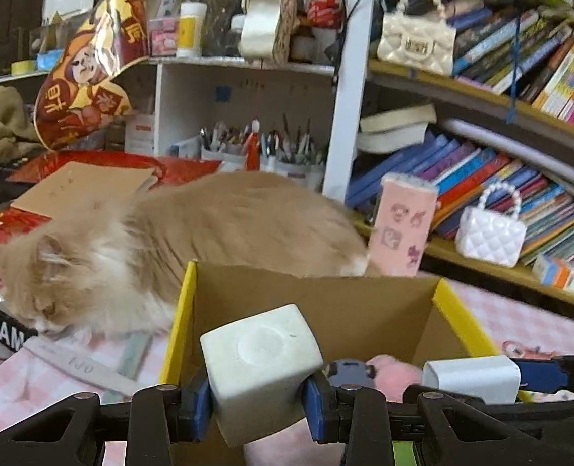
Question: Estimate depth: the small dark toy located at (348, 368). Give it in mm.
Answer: about 306 mm

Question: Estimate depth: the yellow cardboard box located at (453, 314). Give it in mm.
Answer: about 303 mm

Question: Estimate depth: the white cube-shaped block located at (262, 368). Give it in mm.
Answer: about 115 mm

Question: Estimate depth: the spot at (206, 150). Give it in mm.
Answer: about 854 mm

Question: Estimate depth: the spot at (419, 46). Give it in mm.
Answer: about 514 mm

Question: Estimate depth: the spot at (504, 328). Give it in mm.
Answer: about 486 mm

